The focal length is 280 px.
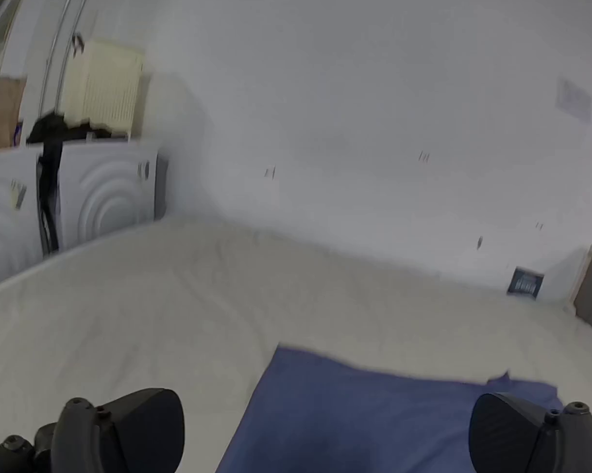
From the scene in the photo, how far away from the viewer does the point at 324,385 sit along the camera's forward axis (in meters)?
0.42

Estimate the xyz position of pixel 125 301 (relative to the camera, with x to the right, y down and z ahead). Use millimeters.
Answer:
(-394, 139, 550)

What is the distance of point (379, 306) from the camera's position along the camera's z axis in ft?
2.37

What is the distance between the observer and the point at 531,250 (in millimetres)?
935

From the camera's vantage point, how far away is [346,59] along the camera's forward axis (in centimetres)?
103.2

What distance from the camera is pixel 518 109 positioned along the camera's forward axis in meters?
0.84

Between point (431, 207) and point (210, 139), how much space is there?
1091 mm

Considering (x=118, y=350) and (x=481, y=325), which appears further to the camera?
(x=481, y=325)

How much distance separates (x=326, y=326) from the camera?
59.4 centimetres

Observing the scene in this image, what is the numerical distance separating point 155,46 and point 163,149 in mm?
680

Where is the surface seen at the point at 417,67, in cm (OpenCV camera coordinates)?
(48.1, -72.4, 94.8)

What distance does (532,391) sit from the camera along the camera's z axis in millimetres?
365

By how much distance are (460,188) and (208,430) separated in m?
1.16

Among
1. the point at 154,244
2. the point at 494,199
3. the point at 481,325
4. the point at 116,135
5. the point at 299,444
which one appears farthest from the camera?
the point at 116,135

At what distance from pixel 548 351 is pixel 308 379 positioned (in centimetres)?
71.9

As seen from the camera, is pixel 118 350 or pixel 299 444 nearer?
pixel 299 444

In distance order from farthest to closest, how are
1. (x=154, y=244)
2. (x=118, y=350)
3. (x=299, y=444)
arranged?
(x=154, y=244)
(x=118, y=350)
(x=299, y=444)

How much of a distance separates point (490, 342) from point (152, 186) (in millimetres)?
1543

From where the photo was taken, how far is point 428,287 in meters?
0.90

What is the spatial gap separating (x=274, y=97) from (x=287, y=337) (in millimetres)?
1055

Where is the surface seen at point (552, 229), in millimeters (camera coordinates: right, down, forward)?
(1141, -60, 881)

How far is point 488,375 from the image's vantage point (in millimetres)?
456

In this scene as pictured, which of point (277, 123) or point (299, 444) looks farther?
point (277, 123)
